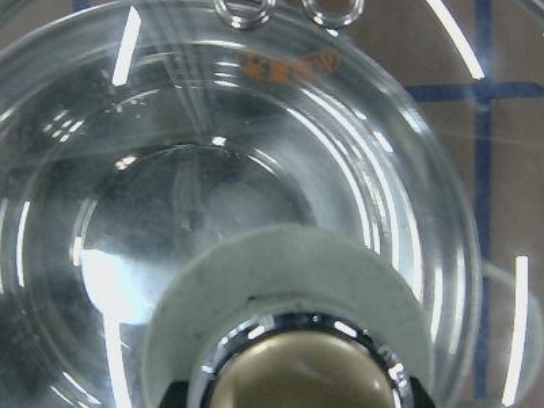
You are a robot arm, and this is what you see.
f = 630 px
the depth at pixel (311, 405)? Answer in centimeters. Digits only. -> 13.0
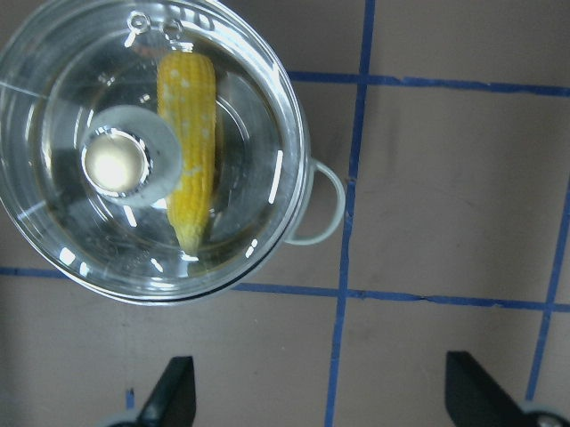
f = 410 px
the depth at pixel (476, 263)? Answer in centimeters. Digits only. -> 46.3
